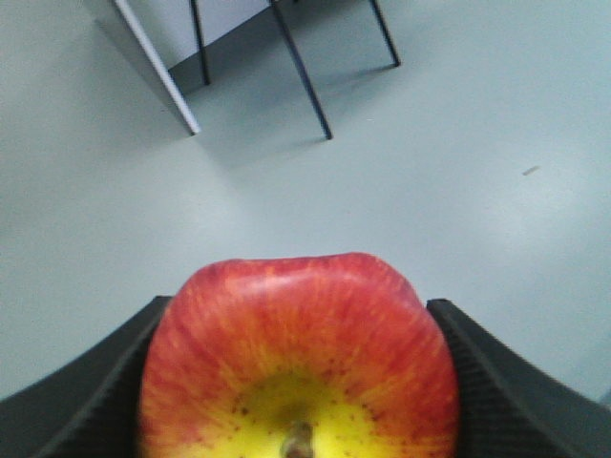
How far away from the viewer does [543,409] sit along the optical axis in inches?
2.79

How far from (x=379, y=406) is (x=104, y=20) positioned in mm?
1668

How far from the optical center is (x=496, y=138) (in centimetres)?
133.7

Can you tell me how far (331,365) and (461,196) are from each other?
4.109 ft

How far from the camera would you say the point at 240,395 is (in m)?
0.087

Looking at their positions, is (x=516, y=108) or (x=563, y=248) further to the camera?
(x=516, y=108)

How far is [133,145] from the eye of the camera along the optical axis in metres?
1.534

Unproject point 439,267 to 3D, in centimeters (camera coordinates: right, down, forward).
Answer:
(33.8, 13.9, 118.3)

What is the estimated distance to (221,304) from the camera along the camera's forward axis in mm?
90

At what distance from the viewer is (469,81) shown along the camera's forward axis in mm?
1448

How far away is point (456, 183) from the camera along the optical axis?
1289mm

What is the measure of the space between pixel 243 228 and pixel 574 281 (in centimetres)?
84.1

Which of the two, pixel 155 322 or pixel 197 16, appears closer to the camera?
pixel 155 322

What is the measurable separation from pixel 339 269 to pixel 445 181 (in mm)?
1264

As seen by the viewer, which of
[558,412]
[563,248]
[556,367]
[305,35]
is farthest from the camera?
[305,35]

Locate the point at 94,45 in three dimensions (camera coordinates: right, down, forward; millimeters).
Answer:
(-789, -630, 1791)

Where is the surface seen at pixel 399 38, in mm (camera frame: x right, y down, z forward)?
(316, -579, 1579)

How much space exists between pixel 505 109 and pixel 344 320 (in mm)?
1449

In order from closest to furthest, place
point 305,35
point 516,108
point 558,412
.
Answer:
point 558,412 < point 516,108 < point 305,35

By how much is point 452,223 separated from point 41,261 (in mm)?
1164

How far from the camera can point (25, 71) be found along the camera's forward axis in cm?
178.5

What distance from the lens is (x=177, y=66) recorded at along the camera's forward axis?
168.5 centimetres

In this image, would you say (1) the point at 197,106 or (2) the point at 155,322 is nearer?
(2) the point at 155,322
